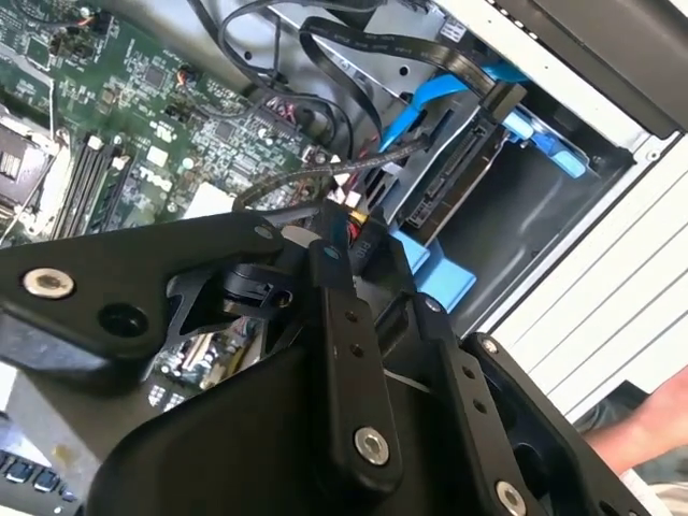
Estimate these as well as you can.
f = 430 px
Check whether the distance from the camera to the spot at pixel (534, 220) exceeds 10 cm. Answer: Yes
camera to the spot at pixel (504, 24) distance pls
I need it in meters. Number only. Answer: 0.155
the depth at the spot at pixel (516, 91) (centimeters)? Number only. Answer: 14.9
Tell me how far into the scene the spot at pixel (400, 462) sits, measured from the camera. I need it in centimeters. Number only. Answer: 6.6
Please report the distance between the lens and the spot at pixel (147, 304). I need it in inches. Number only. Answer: 2.9
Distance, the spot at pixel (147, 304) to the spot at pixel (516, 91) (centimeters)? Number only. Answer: 13.8
